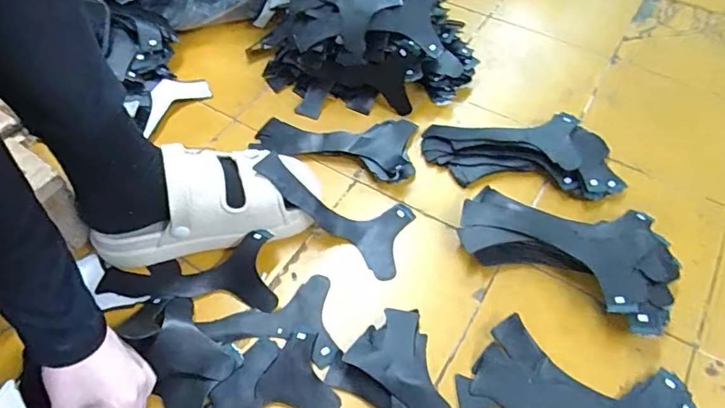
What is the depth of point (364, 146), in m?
0.648
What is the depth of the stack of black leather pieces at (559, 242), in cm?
54.8
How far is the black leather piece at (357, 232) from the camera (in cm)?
57.1
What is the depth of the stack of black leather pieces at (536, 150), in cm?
63.0
